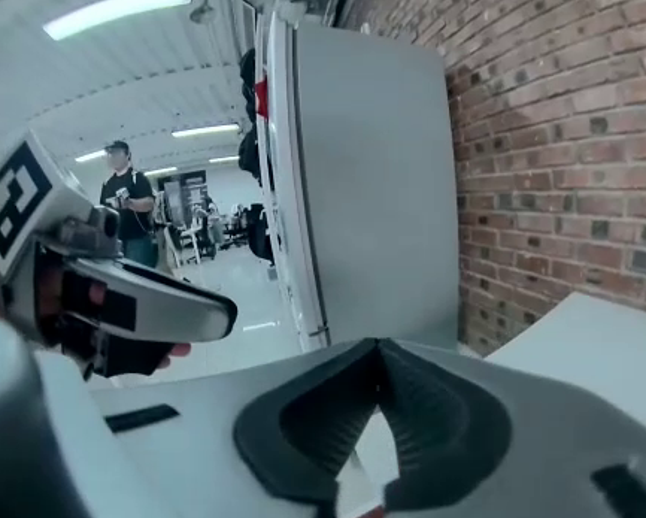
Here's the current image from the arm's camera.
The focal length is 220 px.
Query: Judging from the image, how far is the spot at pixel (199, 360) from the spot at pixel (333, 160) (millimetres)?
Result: 1904
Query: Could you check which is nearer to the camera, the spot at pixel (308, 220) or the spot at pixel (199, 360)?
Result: spot at pixel (308, 220)
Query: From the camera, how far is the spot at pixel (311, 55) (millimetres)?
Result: 444
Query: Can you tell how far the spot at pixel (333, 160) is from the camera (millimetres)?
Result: 525
